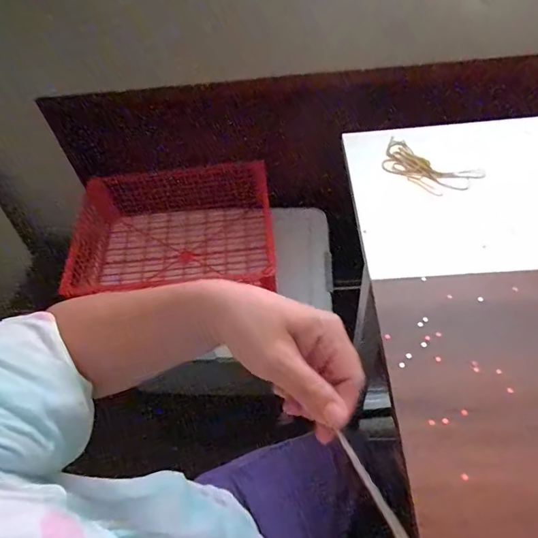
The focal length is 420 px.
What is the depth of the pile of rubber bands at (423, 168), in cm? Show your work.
Opposite edges: (389, 139), (484, 176)
Real size ~ 14.5 cm
Size in pixels = sqrt((484 - 389)**2 + (176 - 139)**2) = 102 px
Depth = focal length * real size / size in pixels = 420 * 14.5 / 102 = 59.7 cm
